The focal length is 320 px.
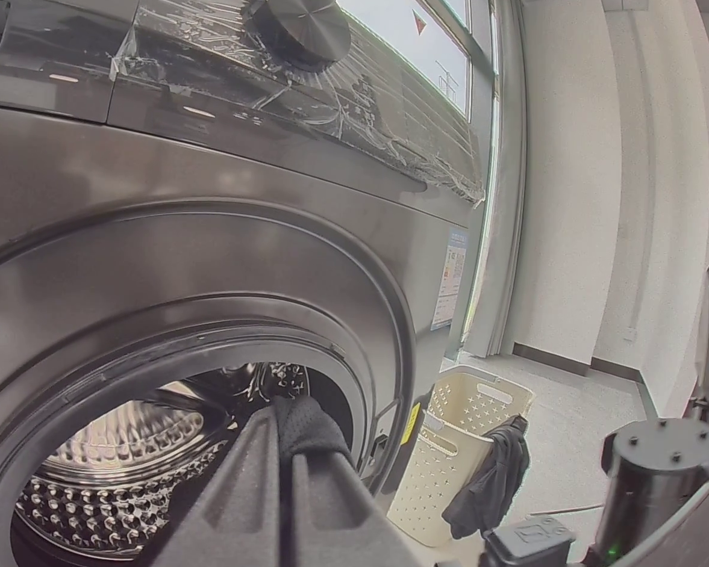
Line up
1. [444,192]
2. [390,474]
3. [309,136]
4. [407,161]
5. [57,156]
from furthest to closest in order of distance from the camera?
[390,474] > [444,192] > [407,161] > [309,136] > [57,156]

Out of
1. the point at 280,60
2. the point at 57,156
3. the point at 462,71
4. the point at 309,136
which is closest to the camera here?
the point at 57,156

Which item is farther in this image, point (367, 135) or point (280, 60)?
point (367, 135)

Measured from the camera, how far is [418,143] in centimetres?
23.5

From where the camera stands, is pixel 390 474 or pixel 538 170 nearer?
pixel 390 474

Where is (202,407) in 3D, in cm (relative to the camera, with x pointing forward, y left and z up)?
(47.2, 24.3, -21.5)

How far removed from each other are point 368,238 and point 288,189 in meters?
0.08

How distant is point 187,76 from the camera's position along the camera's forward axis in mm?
97

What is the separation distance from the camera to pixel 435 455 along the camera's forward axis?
64.0 centimetres

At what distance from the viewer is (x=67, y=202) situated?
8.0 centimetres

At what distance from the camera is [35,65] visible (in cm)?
5.4

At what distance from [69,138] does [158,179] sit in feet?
0.13

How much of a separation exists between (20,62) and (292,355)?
0.20 m

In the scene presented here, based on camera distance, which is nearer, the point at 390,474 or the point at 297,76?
the point at 297,76

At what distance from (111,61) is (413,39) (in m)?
1.59

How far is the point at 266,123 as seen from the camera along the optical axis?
133 mm

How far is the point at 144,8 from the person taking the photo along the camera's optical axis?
0.07m

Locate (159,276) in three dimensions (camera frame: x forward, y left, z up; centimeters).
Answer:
(12.3, 8.6, 0.1)

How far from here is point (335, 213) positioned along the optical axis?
0.19m

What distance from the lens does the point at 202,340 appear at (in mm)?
145

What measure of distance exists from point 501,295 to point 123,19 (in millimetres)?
2215

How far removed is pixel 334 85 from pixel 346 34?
0.03 m

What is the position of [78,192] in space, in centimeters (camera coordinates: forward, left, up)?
(8.2, 9.9, 3.2)
